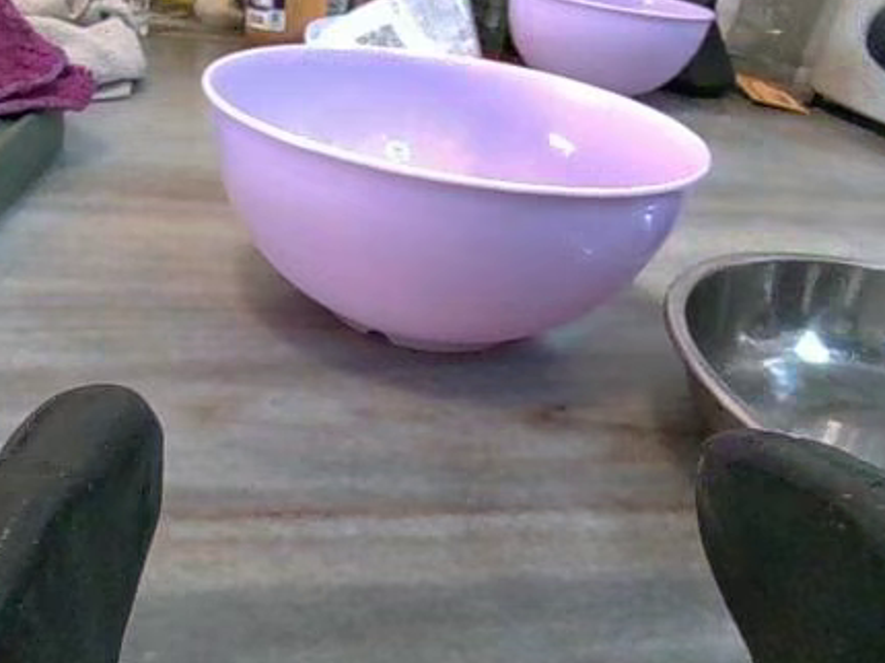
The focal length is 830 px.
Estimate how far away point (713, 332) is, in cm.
23.5
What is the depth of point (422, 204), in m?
0.178
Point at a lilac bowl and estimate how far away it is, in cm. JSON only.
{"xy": [457, 204], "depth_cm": 17.6}
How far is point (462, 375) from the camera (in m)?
0.233
